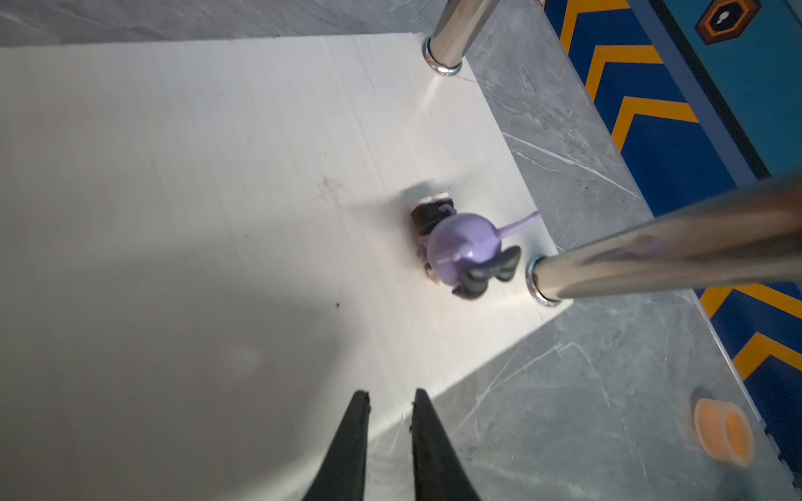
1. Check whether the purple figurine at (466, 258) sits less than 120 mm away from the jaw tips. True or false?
True.
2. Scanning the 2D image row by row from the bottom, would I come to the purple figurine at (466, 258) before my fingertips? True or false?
False.
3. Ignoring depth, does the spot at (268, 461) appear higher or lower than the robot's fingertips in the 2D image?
Lower.
